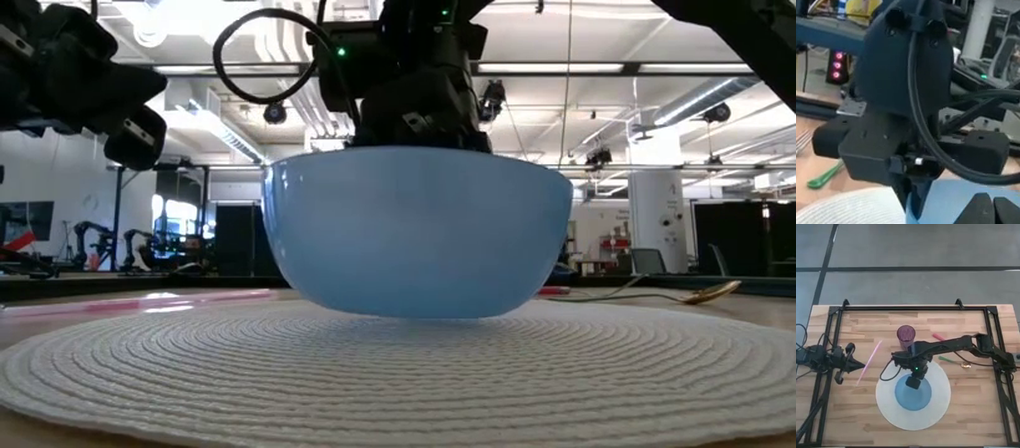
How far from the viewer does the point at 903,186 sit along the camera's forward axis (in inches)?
10.60

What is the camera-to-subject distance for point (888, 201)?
37.8 centimetres

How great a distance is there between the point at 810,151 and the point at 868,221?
0.470 ft

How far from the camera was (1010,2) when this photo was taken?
422.5 cm

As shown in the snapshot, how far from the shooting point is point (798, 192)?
0.369m

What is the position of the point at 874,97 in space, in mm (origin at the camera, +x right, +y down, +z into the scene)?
(-21, -9, 247)

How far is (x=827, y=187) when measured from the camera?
38.7 centimetres

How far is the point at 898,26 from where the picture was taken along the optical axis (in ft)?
0.731

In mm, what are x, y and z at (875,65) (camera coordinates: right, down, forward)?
(-20, -30, 241)

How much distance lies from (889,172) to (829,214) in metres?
0.117

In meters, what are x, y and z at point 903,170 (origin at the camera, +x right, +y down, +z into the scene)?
(-0.003, 0.042, 0.252)

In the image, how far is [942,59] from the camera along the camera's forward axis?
0.232 m

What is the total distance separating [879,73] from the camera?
24.2cm

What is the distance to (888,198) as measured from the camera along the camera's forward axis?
1.261ft
